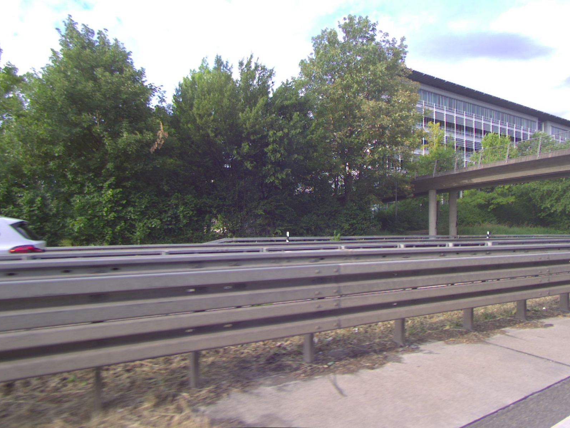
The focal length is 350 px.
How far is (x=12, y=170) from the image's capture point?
51.5 ft

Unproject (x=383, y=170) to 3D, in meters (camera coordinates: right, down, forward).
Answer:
(7.26, -3.09, 26.33)

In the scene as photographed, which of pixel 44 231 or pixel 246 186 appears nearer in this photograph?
pixel 44 231

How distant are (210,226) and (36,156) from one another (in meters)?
9.35

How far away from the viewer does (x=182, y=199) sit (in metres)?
19.3

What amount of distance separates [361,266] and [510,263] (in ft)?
9.41

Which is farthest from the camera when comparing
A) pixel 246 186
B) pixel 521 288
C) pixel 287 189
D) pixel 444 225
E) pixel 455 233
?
pixel 444 225

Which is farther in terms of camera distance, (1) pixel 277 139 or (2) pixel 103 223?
(1) pixel 277 139

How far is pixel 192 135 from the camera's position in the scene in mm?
17671

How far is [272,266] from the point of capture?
318cm

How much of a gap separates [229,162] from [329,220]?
814 centimetres

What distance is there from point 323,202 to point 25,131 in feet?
56.5

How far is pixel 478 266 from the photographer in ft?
15.8

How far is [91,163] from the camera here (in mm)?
16310

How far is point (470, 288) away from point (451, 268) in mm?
429

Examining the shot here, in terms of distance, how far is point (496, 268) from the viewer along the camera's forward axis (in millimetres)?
4926

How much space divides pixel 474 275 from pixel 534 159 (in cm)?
2211

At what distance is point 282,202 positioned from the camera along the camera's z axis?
22.5m

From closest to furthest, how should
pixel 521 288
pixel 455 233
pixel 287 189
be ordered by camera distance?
pixel 521 288 < pixel 287 189 < pixel 455 233

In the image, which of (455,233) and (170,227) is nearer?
(170,227)

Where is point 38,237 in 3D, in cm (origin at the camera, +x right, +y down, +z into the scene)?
(-399, 36, 553)

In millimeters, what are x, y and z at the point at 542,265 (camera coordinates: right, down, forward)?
(3879, 743, 5461)

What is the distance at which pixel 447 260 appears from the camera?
172 inches
